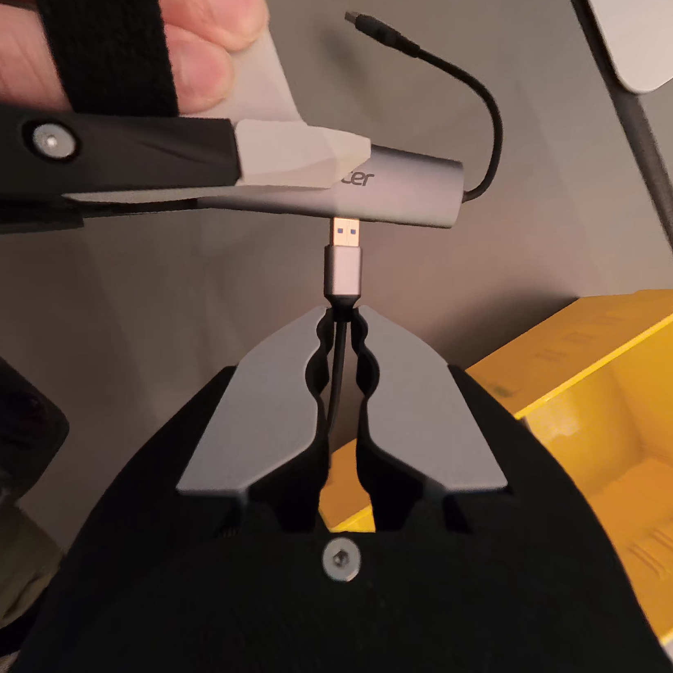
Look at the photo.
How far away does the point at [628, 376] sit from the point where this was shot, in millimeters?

Roughly 289 mm from the viewpoint.

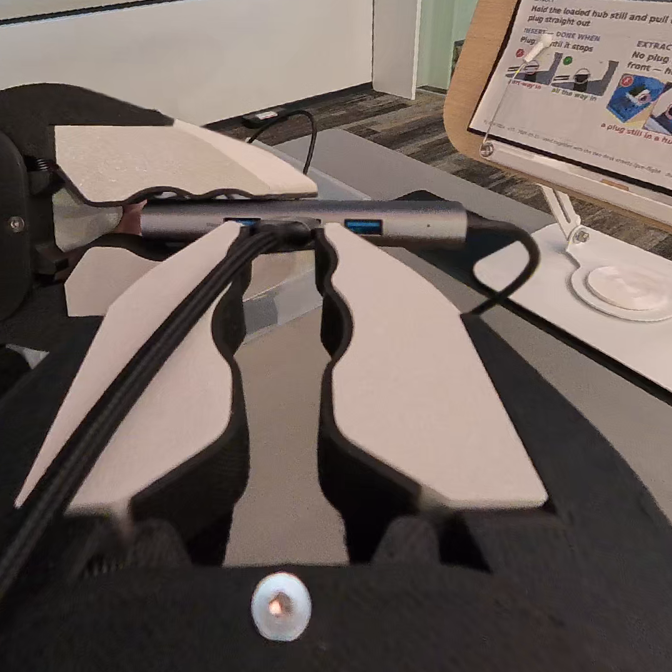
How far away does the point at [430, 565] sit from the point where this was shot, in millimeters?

Roughly 60 mm from the viewpoint.

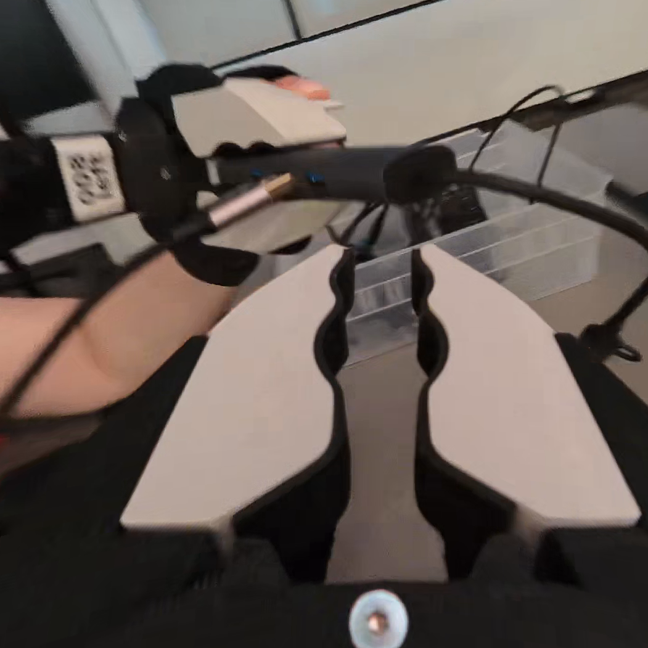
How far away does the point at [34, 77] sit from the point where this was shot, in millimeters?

Roughly 1289 mm from the viewpoint.

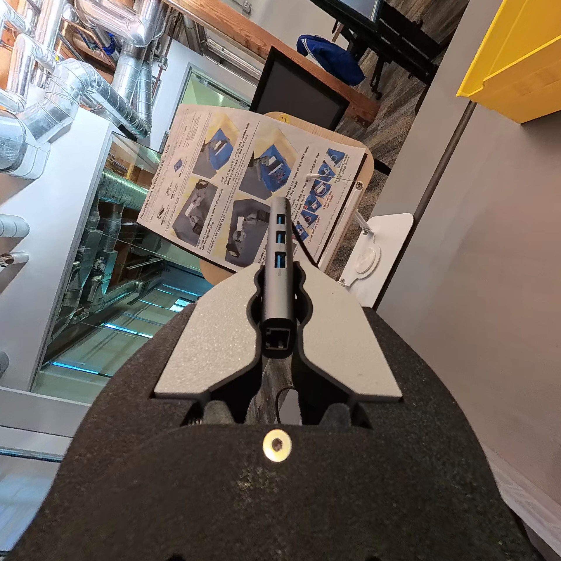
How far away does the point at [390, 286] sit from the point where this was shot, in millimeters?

Roughly 440 mm from the viewpoint.

